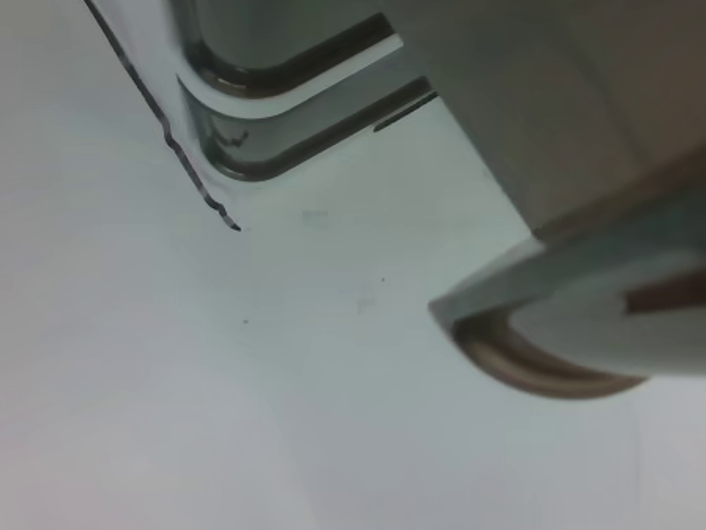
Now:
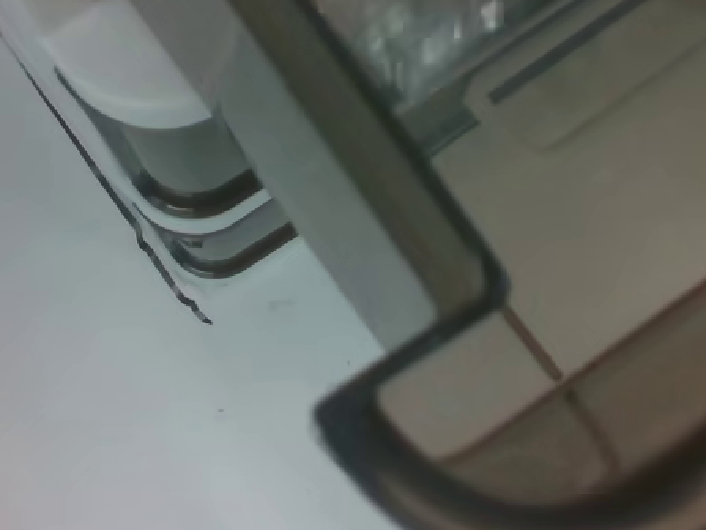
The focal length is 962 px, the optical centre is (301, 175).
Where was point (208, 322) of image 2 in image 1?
[237, 229]
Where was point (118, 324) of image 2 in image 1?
[140, 224]
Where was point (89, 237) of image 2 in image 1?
[113, 130]
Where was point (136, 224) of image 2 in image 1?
[164, 120]
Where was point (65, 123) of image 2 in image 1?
[93, 6]
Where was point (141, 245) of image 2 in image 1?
[168, 142]
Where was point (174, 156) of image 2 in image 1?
[239, 17]
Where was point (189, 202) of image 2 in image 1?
[243, 78]
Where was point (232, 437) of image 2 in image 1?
[254, 350]
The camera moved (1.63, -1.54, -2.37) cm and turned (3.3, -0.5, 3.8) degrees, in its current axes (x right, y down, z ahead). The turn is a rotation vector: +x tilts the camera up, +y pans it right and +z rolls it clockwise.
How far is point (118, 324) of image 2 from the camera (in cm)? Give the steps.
Match in image 1: (140, 224)
Lens distortion: small
With the camera's turn undone = (140, 224) rotated by (-3.3, 0.5, -3.8) degrees = (153, 290)
Parallax in x = 153 − 118 = 35 px
Pixels from centre = 153 − 301 = -148 px
Depth = (focal length × move right − pixels from centre × move ahead) ÷ parallax = (962 × 1.63 − (-148) × (-2.37)) ÷ 35 = (1568.06 − 350.76) ÷ 35 = 1217.3 ÷ 35 = 34.8 cm
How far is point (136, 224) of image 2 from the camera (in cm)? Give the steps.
Match in image 1: (164, 120)
Lens distortion: small
With the camera's turn undone = (164, 120) rotated by (-3.3, 0.5, -3.8) degrees = (171, 184)
Parallax in y = 184 − 224 = -40 px
Pixels from centre = 184 − 175 = 9 px
Depth = (focal length × move down − pixels from centre × move ahead) ÷ parallax = (962 × (-1.54) − 9 × (-2.37)) ÷ (-40) = (-1481.48 − (-21.33)) ÷ (-40) = -1460.15 ÷ (-40) = 36.5 cm
